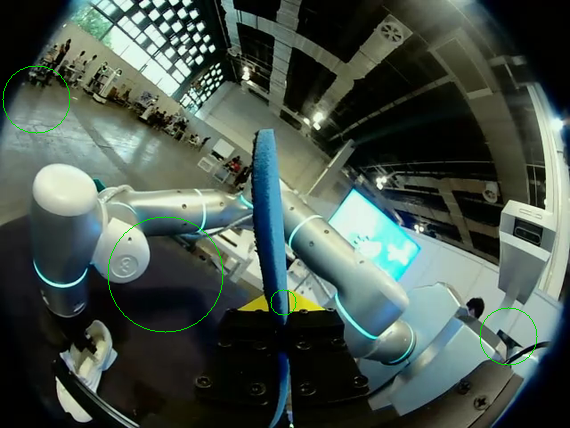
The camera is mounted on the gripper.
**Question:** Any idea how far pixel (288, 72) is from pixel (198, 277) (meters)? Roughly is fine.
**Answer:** 7.0 metres

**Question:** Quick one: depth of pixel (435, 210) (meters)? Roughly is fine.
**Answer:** 5.7 metres

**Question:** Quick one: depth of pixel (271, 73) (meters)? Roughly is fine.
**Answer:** 5.8 metres

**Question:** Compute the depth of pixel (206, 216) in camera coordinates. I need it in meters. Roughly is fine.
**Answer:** 0.4 metres

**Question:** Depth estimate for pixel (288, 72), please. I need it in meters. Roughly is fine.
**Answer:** 5.2 metres

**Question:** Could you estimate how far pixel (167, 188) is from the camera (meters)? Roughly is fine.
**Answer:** 3.3 metres

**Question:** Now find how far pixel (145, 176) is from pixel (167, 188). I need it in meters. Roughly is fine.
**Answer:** 0.6 metres

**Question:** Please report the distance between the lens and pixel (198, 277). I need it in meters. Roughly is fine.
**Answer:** 0.8 metres

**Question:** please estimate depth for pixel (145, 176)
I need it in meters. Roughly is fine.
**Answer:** 3.0 metres

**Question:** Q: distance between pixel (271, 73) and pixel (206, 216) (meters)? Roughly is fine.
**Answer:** 7.8 metres

